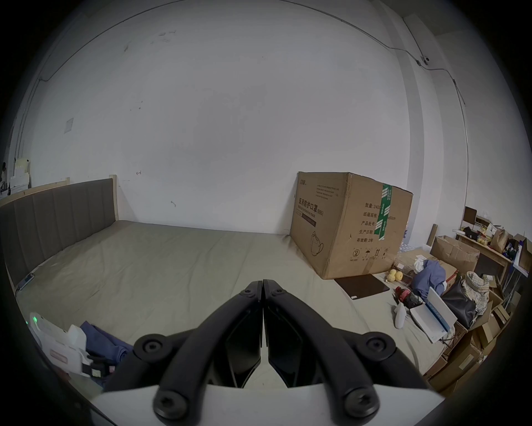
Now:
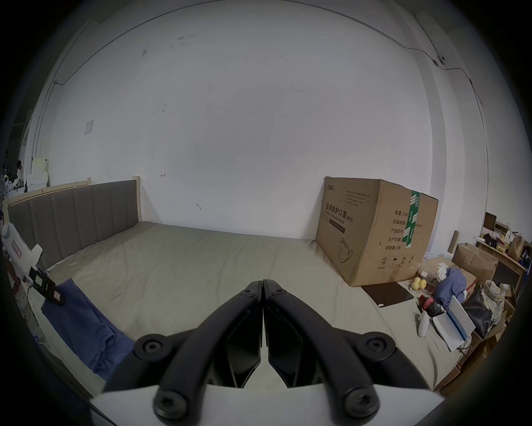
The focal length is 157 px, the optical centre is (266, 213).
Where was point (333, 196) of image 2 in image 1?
[305, 191]
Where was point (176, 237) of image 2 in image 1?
[151, 235]
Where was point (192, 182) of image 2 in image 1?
[167, 179]
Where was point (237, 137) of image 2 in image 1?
[211, 134]
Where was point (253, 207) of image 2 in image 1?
[226, 203]
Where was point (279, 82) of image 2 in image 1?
[254, 78]
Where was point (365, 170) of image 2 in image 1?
[339, 165]
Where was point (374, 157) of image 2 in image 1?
[348, 152]
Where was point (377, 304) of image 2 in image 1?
[350, 296]
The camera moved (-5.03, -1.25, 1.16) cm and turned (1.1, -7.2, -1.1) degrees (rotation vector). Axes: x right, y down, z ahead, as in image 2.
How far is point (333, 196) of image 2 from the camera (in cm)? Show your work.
In image 1: (305, 191)
Lens distortion: small
Corrected for the turn = (305, 191) rotated by (-1.1, 7.2, 1.1) degrees = (327, 194)
Shift in x = 327 - 333 = -6 px, too small to triangulate
Depth by eye: about 94.6 cm
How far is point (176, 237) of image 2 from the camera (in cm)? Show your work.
In image 1: (151, 235)
Lens distortion: too large to triangulate
Depth by eye: about 90.0 cm
